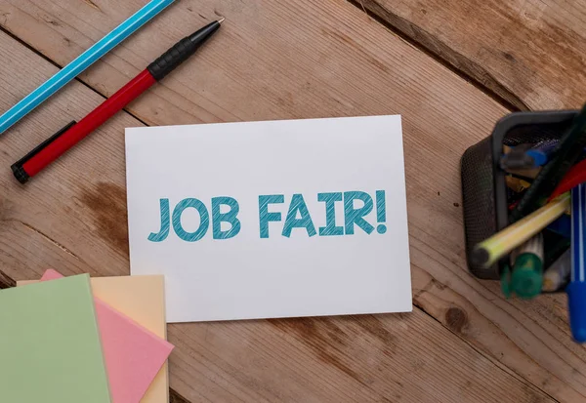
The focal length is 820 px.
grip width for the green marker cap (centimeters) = 1.3
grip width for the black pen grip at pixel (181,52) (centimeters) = 1.0
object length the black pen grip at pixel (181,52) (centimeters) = 4.6
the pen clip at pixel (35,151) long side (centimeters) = 4.4
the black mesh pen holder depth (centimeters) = 38.5
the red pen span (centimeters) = 14.2
